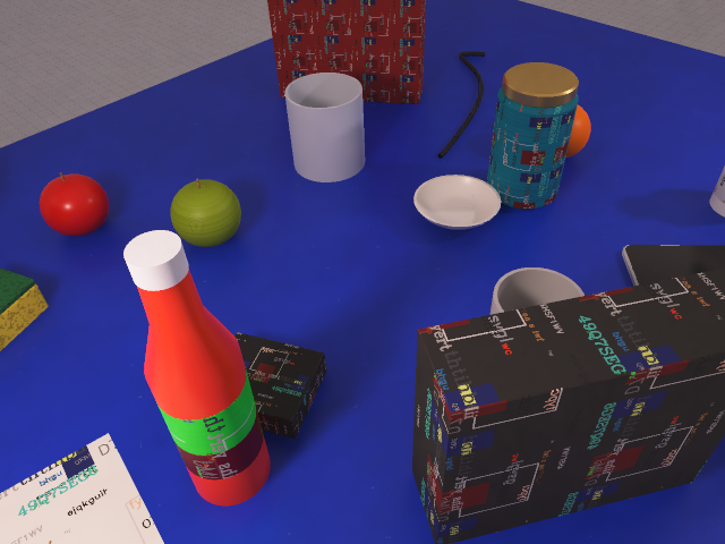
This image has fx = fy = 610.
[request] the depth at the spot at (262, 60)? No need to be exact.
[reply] 102cm
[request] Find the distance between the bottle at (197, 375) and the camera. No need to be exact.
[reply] 36cm
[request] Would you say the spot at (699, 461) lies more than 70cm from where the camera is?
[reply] No
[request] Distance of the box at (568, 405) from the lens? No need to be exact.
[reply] 34cm
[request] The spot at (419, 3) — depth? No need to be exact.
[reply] 80cm
